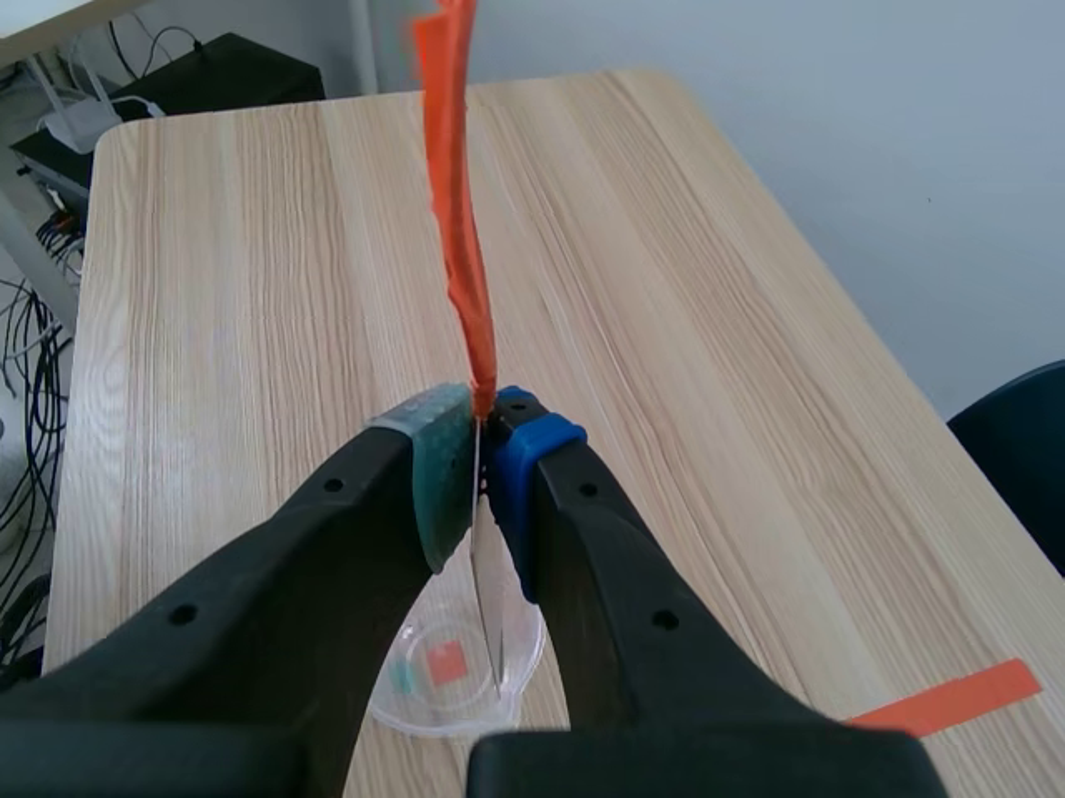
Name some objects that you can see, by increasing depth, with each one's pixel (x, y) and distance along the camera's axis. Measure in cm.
clear plastic cup: [435, 679]; 35.6 cm
black chair: [1015, 434]; 49.6 cm
black box: [230, 72]; 112.5 cm

